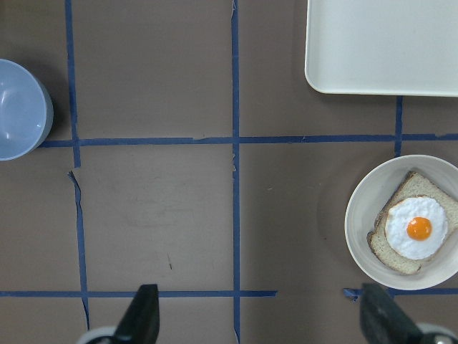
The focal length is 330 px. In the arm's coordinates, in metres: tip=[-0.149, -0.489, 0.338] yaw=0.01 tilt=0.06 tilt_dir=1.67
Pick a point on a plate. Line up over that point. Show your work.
Plate: pixel (361, 216)
Going straight down, the gripper lands at: (242, 198)
Gap right in the picture ≈ 0.179 m
Gap up in the picture ≈ -0.030 m
Picture right, in the arm's axes = (cos(yaw), sin(yaw)) = (cos(0.01), sin(0.01)) = (1.000, 0.010)
Picture up, in the arm's axes = (-sin(yaw), cos(yaw)) = (-0.010, 1.000)
Move = gap right × picture right + gap up × picture up = 0.179 × (1.000, 0.010) + (-0.030) × (-0.010, 1.000) = (0.179, -0.028) m
Target = tip + move = (-0.149, -0.489) + (0.179, -0.028) = (0.030, -0.517) m
Length of the move = √(0.179² + (-0.028)²) = 0.181 m
Lined up before moving (within 0.02 m)? 0.181 ≥ 0.02, so no
